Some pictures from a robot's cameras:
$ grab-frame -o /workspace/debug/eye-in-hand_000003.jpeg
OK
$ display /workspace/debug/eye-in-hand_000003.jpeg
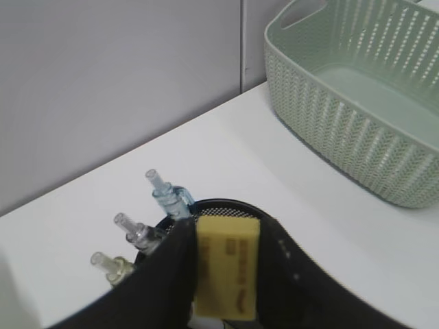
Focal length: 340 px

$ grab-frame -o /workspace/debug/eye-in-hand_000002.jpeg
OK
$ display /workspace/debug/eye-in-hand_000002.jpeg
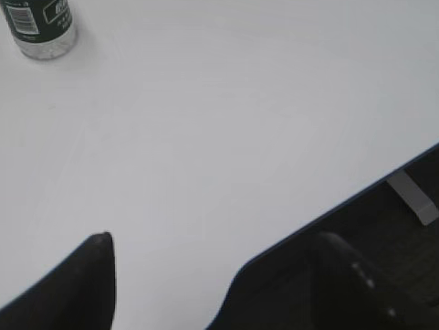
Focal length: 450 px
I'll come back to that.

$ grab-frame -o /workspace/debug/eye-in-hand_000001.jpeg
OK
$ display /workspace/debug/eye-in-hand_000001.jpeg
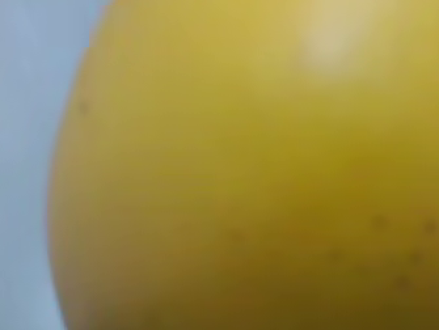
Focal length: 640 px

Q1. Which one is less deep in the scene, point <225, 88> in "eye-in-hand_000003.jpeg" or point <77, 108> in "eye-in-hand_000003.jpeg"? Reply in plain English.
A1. Out of point <225, 88> in "eye-in-hand_000003.jpeg" and point <77, 108> in "eye-in-hand_000003.jpeg", closest to the camera is point <77, 108> in "eye-in-hand_000003.jpeg".

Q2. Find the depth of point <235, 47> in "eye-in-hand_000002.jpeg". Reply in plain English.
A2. Judging by eye, point <235, 47> in "eye-in-hand_000002.jpeg" is 0.445m from the camera.

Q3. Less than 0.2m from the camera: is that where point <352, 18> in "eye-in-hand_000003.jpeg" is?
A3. no

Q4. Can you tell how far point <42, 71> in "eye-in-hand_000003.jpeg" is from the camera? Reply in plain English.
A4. Point <42, 71> in "eye-in-hand_000003.jpeg" appears at a camera distance of 0.241m.

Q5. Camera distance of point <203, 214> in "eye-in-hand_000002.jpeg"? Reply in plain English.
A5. The image puts point <203, 214> in "eye-in-hand_000002.jpeg" at a depth of 0.354m.

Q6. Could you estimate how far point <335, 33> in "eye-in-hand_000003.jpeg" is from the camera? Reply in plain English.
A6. In camera coordinates, point <335, 33> in "eye-in-hand_000003.jpeg" has a depth of 0.366m.

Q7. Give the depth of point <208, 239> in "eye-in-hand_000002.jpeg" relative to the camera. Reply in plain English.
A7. Seen from the camera, point <208, 239> in "eye-in-hand_000002.jpeg" lies at a depth of 0.344m.

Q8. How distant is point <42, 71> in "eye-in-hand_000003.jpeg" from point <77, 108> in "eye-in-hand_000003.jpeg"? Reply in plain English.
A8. The actual distance between point <77, 108> in "eye-in-hand_000003.jpeg" and point <42, 71> in "eye-in-hand_000003.jpeg" is close to 0.044m.

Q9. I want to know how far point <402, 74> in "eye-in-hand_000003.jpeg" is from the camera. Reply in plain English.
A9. The distance between the lens and point <402, 74> in "eye-in-hand_000003.jpeg" is 0.350m.

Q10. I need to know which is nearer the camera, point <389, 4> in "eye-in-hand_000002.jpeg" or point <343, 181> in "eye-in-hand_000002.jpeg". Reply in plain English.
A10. Of point <389, 4> in "eye-in-hand_000002.jpeg" and point <343, 181> in "eye-in-hand_000002.jpeg", nearest the camera position is point <343, 181> in "eye-in-hand_000002.jpeg".

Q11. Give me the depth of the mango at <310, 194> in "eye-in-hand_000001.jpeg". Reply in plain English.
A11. The camera is separated from the mango at <310, 194> in "eye-in-hand_000001.jpeg" by 0.064m.

